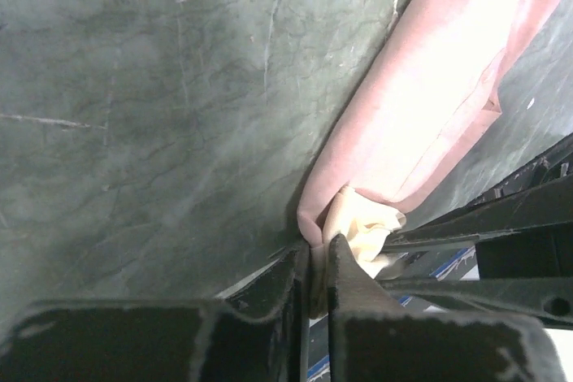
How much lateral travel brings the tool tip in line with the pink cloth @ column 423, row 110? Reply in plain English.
The off-center distance of the pink cloth @ column 423, row 110 from the gripper centerline is 4.3 cm to the right.
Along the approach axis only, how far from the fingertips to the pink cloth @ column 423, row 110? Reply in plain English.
The fingertips would draw level with the pink cloth @ column 423, row 110 after a forward move of 4.7 cm.
